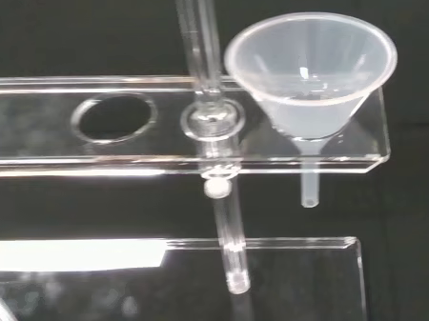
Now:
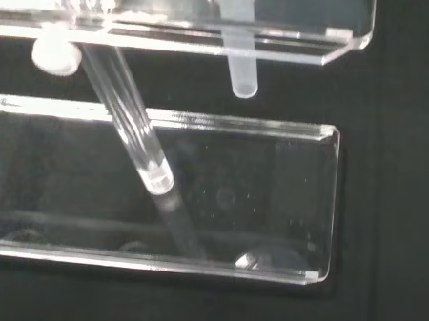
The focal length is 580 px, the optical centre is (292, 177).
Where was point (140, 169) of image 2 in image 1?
[229, 273]
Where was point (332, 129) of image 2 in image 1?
[353, 239]
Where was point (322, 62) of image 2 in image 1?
[364, 171]
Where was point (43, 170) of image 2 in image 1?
[155, 288]
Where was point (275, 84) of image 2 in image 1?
[308, 214]
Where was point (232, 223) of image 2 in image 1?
[293, 309]
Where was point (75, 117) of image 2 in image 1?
[172, 251]
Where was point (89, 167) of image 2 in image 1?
[187, 282]
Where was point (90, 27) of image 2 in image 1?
[243, 167]
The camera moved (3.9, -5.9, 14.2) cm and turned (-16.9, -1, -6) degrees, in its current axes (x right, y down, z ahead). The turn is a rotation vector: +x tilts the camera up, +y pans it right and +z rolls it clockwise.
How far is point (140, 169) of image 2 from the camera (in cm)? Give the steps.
In image 1: (229, 273)
Lens distortion: small
With the camera's turn undone = (229, 273) rotated by (16.9, 1, 6) degrees = (239, 94)
Shift in x = 239 - 140 = 99 px
Pixels from centre = 239 - 292 = -53 px
Depth = (focal length × move right - pixels from centre × move ahead) / shift = (580 × 3.9 - (-53) × 14.2) / 99 = (2262 - (-752.6)) / 99 = 3014.6 / 99 = 30.5 cm
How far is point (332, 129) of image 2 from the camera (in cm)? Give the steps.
In image 1: (353, 239)
Lens distortion: small
With the camera's turn undone = (353, 239) rotated by (16.9, 1, 6) degrees = (366, 73)
Shift in y = 73 - 129 = -56 px
Pixels from centre = 73 - 177 = -104 px
Depth = (focal length × move down - pixels from centre × move ahead) / shift = (580 × (-5.9) - (-104) × 14.2) / (-56) = (-3422 - (-1476.8)) / (-56) = -1945.2 / (-56) = 34.7 cm
